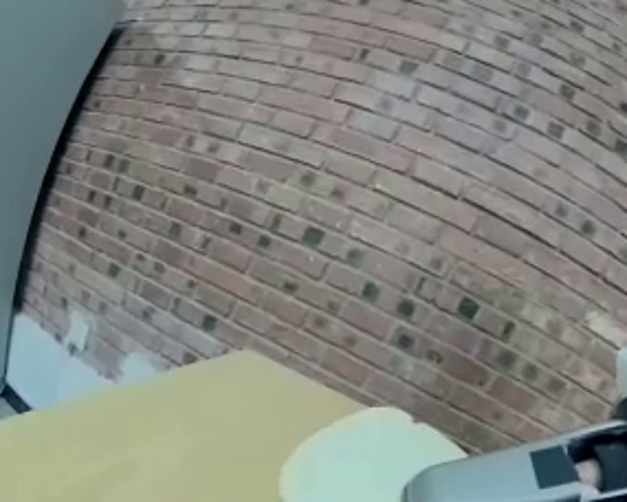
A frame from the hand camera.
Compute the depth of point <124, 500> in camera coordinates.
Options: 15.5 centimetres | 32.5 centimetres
15.5 centimetres
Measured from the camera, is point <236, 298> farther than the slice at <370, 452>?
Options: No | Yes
Yes
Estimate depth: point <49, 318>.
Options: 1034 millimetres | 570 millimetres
1034 millimetres
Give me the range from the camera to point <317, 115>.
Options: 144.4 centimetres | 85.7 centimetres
85.7 centimetres
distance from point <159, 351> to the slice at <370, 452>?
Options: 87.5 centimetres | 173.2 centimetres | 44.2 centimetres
87.5 centimetres
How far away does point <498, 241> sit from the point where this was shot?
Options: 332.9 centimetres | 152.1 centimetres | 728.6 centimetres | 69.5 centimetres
69.5 centimetres
